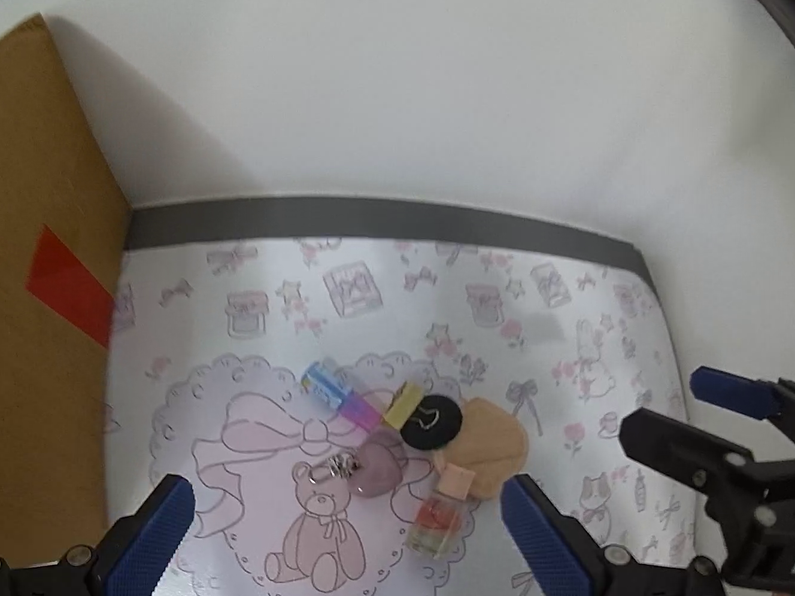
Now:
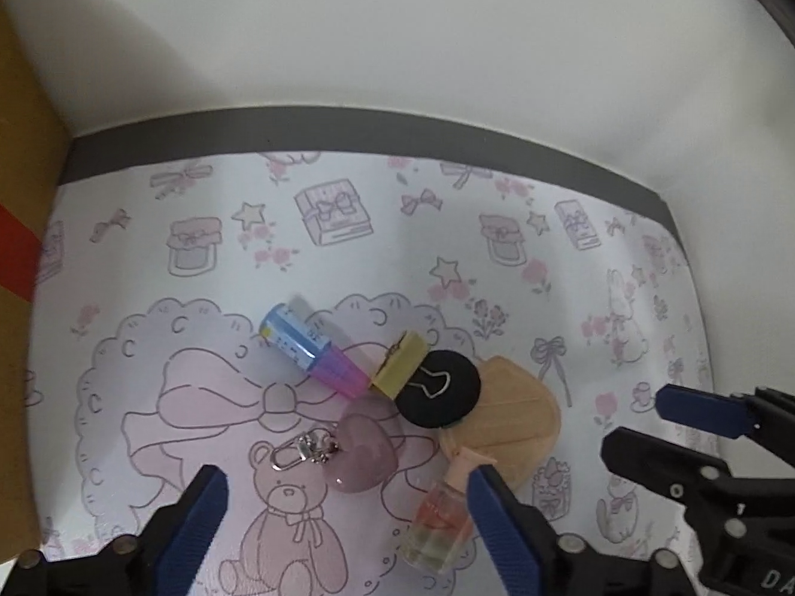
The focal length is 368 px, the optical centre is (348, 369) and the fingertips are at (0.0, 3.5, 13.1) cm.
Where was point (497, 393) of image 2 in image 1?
[475, 425]
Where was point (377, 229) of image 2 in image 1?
[386, 303]
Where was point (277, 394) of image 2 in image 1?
[314, 427]
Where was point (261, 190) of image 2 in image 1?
[297, 271]
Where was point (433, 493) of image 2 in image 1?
[429, 500]
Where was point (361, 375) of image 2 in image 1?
[375, 413]
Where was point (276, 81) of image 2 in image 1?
[304, 175]
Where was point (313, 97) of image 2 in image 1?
[334, 188]
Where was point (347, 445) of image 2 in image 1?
[365, 463]
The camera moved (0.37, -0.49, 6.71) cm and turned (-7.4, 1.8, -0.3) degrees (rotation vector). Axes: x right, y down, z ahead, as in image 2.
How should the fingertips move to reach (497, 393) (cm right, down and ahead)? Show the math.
Match in image 1: (475, 425)
Lens distortion: small
Corrected for the turn = (475, 425) rotated by (7.4, -1.8, 0.3) degrees = (461, 377)
Shift in x = 461 − 497 = -36 px
Pixels from centre = 461 − 348 = 113 px
Depth = (focal length × move right − pixels from centre × move ahead) ÷ shift = (368 × 0.37 − 113 × 6.71) ÷ (-36) = (136.16 − 758.23) ÷ (-36) = -622.07 ÷ (-36) = 17.3 cm
Right of the camera ≈ 7.4 cm
Down from the camera ≈ 1.2 cm
Offset = (right, down, depth) − fingertips = (7.4, 1.2, 17.3) − (0.0, 3.5, 13.1) = (7.4, -2.3, 4.2) cm
Is that point where the fingertips would close? no
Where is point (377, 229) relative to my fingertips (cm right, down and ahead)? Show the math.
Match in image 1: (386, 303)
Lens distortion: too large to triangulate
Depth ≈ 20.0 cm
Right of the camera ≈ 1.7 cm
Down from the camera ≈ -8.0 cm
Offset = (right, down, depth) − fingertips = (1.7, -8.0, 20.0) − (0.0, 3.5, 13.1) = (1.7, -11.5, 6.9) cm
Is that point where the fingertips would close? no
